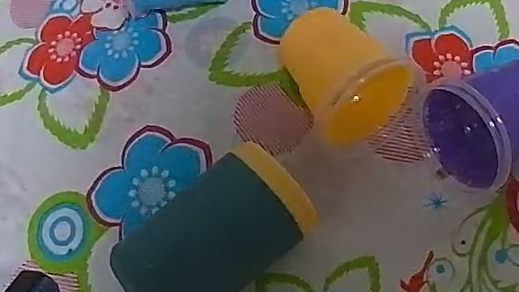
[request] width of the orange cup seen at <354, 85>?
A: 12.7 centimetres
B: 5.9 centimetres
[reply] B
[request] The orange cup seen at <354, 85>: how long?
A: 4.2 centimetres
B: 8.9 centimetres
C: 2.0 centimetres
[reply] B
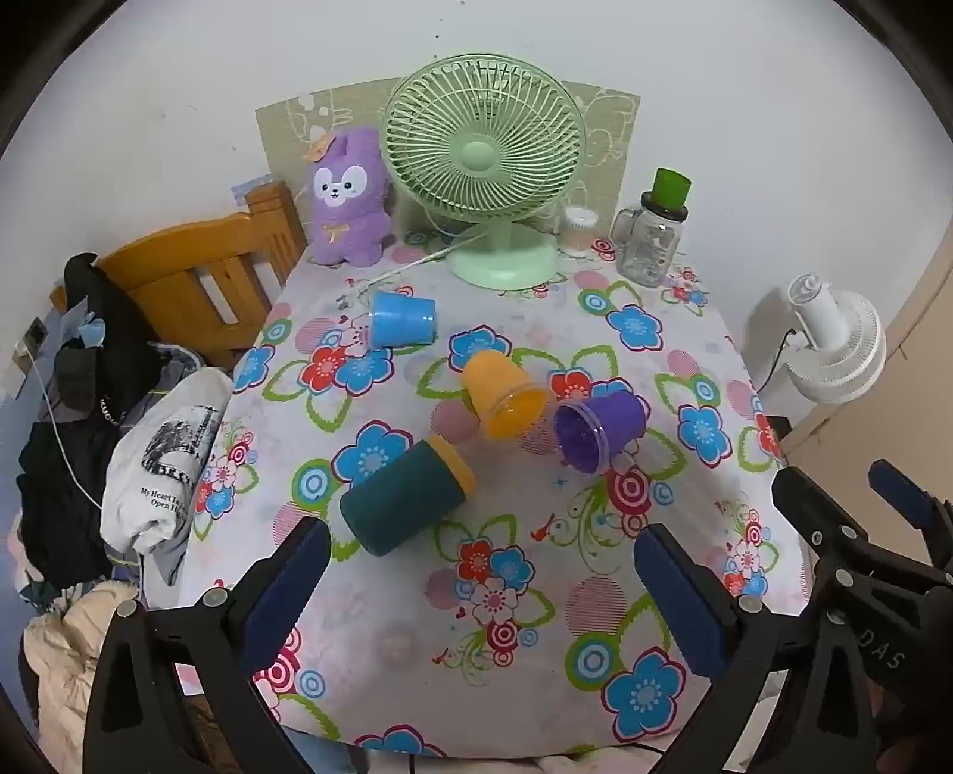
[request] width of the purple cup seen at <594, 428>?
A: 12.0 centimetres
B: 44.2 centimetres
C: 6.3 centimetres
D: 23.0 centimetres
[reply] C
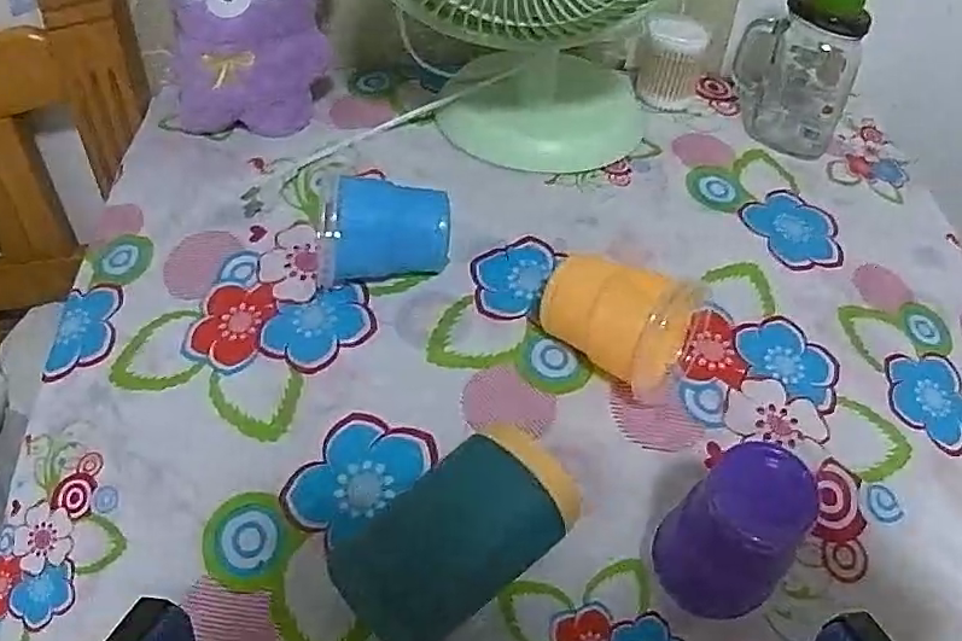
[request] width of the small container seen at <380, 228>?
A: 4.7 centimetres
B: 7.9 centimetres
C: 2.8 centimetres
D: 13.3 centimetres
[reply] B
